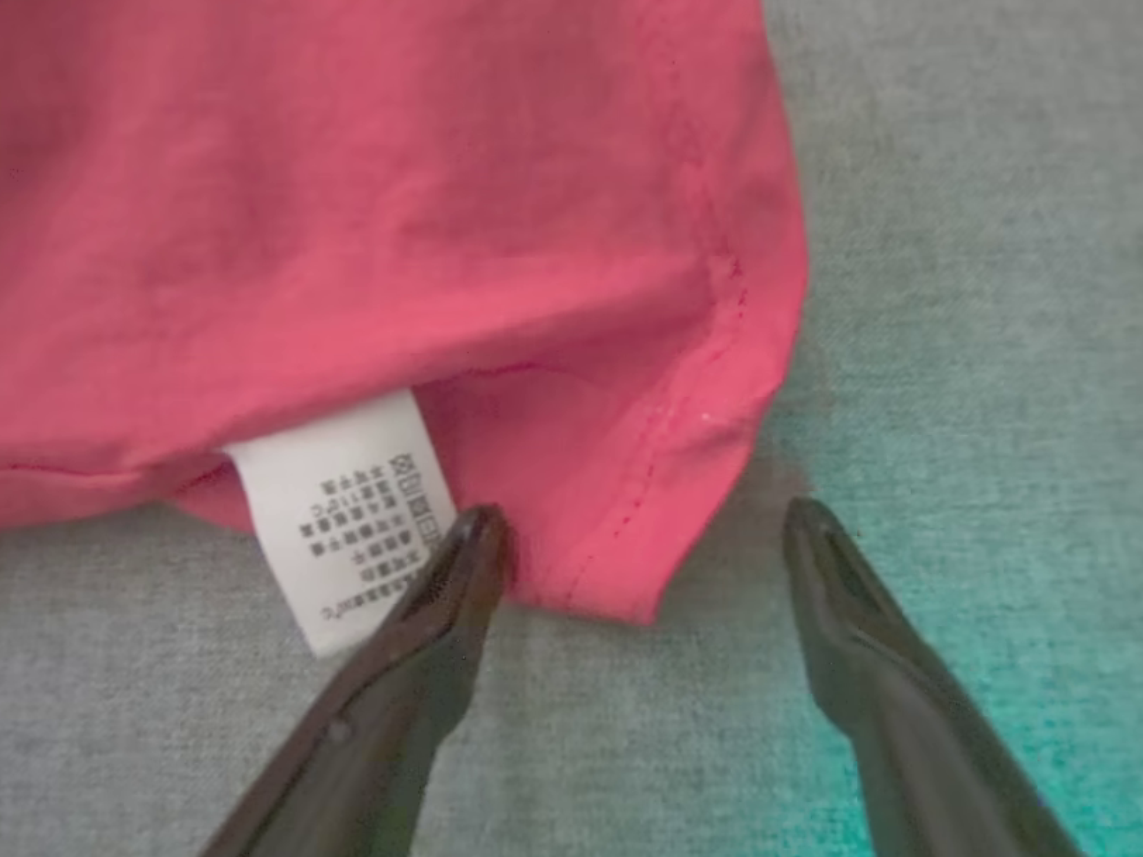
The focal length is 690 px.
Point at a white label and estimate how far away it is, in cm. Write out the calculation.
Position in the image: (354, 512)
Edges: (265, 555), (448, 490)
Apparent span = √((448 - 265)² + (555 - 490)²) = 194 px
Actual span ≈ 2.6 cm
Depth = focal length · actual span / apparent span = 690 · 2.6 / 194 = 9.2 cm
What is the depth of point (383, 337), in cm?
9.7
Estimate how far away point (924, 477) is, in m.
0.100
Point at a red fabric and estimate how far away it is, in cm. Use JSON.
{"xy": [203, 168], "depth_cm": 10.1}
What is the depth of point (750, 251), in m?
0.097
